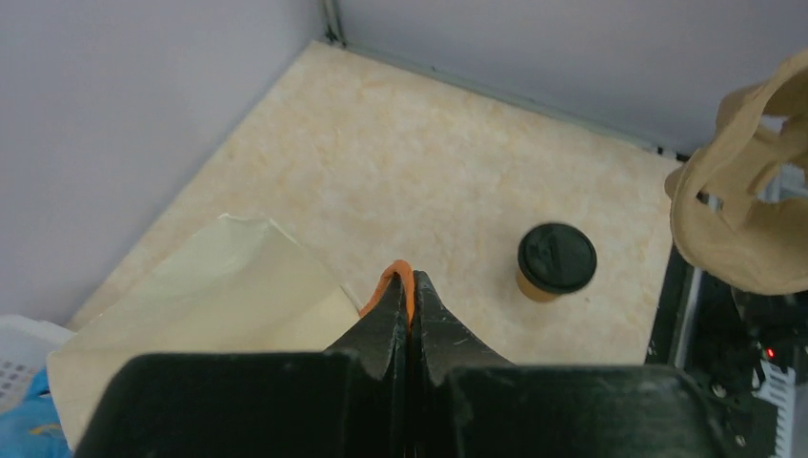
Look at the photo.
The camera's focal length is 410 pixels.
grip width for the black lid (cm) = 8.7
